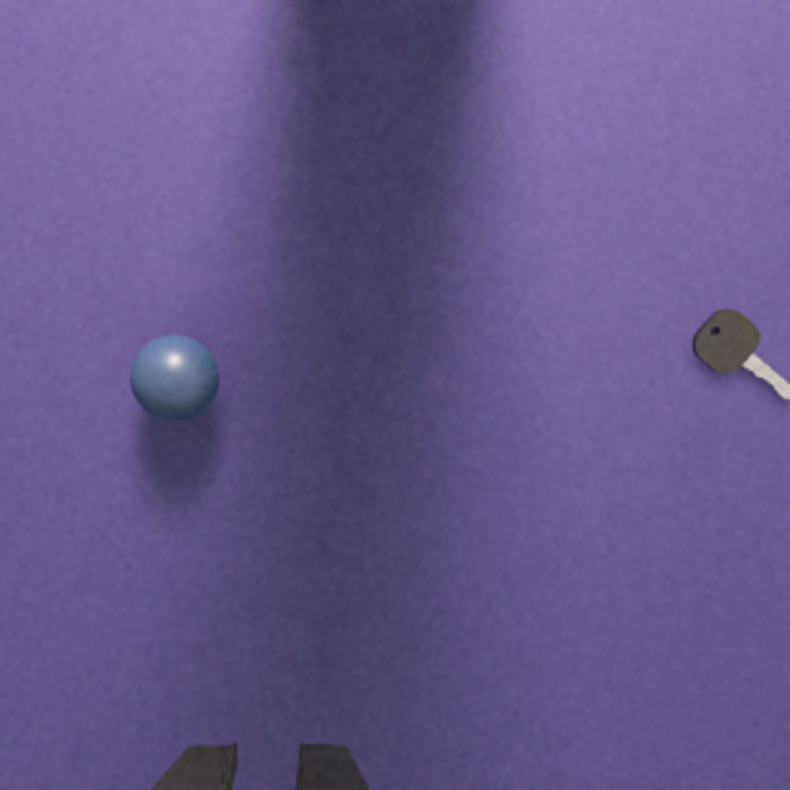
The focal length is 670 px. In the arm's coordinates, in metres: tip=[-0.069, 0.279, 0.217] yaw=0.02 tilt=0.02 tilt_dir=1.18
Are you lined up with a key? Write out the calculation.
Key: at (736, 347)
Spot straight below the gripper: (315, 458)
Offset right in the picture: about 0.175 m
Offset up in the picture: about 0.048 m
Picture right, in the arm's axes = (cos(yaw), sin(yaw)) = (cos(0.02), sin(0.02)) = (1.000, 0.020)
Picture up, in the arm's axes = (-sin(yaw), cos(yaw)) = (-0.020, 1.000)
Move = offset right * picture right + offset up * picture up = 0.175 * (1.000, 0.020) + 0.048 * (-0.020, 1.000) = (0.174, 0.052) m
Goal = tip + move = (-0.069, 0.279) + (0.174, 0.052) = (0.105, 0.331) m
Length of the move = sqrt(0.174^2 + 0.052^2) = 0.182 m
Lined up (within 0.02 m)? 0.182 >= 0.02, so no
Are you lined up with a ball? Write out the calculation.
Ball: at (174, 378)
Spot straight below the gripper: (315, 458)
Offset right in the picture: about -0.050 m
Offset up in the picture: about 0.042 m
Picture right, in the arm's axes = (cos(yaw), sin(yaw)) = (cos(0.02), sin(0.02)) = (1.000, 0.020)
Picture up, in the arm's axes = (-sin(yaw), cos(yaw)) = (-0.020, 1.000)
Move = offset right * picture right + offset up * picture up = -0.050 * (1.000, 0.020) + 0.042 * (-0.020, 1.000) = (-0.051, 0.041) m
Goal = tip + move = (-0.069, 0.279) + (-0.051, 0.041) = (-0.120, 0.320) m
Length of the move = sqrt((-0.051)^2 + 0.041^2) = 0.065 m
Lined up (within 0.02 m)? 0.065 >= 0.02, so no
